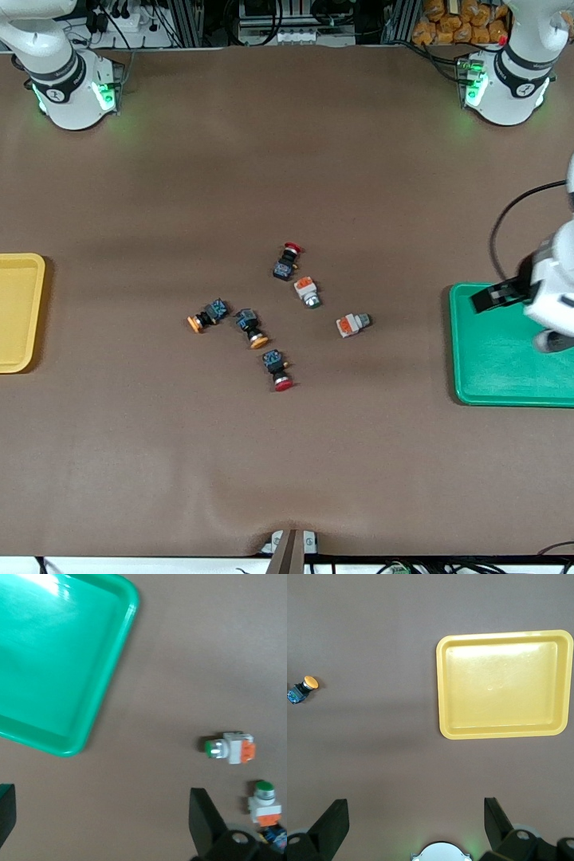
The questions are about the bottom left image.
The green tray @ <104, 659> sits 24.6 cm from the gripper's fingertips.
